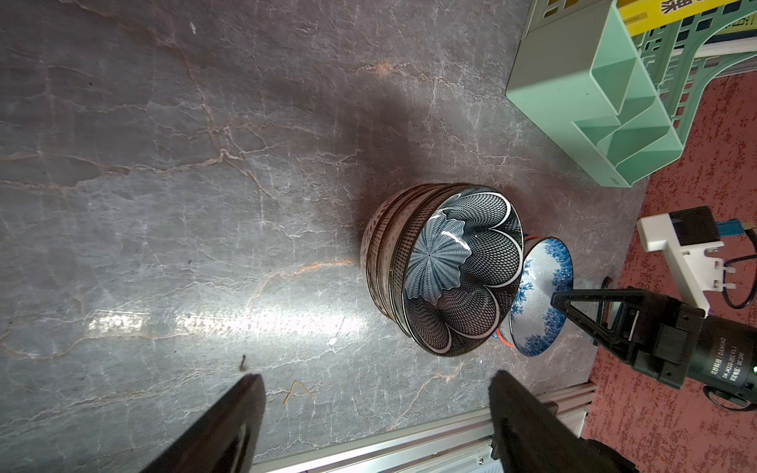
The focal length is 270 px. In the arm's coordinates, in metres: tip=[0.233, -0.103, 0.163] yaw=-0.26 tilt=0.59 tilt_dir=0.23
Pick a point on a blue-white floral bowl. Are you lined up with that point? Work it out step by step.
Blue-white floral bowl: pixel (537, 321)
Going straight down, the gripper lands at: (283, 265)
Offset right in the image ≈ 0.264 m
Offset up in the image ≈ -0.086 m
Image right, in the arm's axes = (cos(yaw), sin(yaw)) = (cos(-0.26), sin(-0.26)) = (0.966, -0.257)
Image up, in the arm's axes = (-sin(yaw), cos(yaw)) = (0.257, 0.966)
Move = offset right × image right + offset up × image up = 0.264 × (0.966, -0.257) + (-0.086) × (0.257, 0.966) = (0.233, -0.151) m
New position = tip + move = (0.233, -0.103) + (0.233, -0.151) = (0.466, -0.254) m
Distance to move = √(0.233² + (-0.151)²) = 0.278 m
Lined up (within 0.02 m)? 0.278 ≥ 0.02, so no
